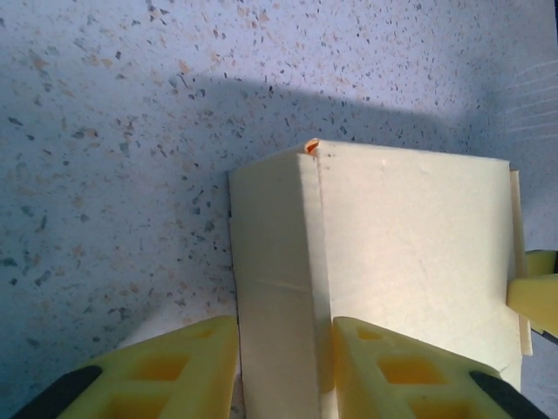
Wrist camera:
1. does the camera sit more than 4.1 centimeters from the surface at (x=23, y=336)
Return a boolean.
True
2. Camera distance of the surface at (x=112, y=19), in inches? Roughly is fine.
4 inches
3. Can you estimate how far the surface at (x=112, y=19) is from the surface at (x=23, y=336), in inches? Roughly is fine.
3 inches
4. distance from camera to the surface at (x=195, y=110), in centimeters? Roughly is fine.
11 centimeters
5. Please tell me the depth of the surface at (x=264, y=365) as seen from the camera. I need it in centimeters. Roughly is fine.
10 centimeters
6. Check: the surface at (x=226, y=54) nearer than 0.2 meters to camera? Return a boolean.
True
